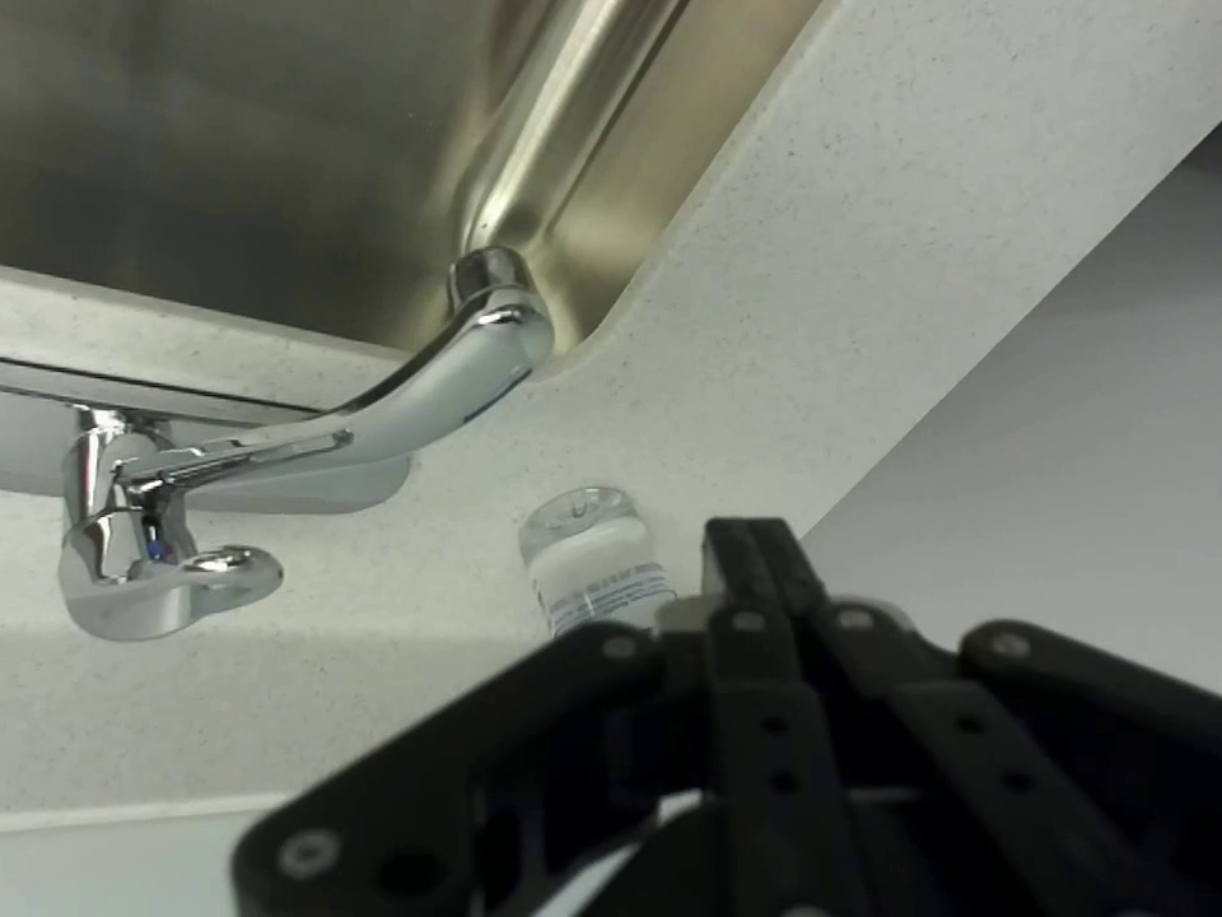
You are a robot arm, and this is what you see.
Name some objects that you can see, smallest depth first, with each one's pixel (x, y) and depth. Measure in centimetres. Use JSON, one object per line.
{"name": "chrome faucet", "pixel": [131, 567], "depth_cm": 31.9}
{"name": "clear plastic bottle", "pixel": [587, 553], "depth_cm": 51.8}

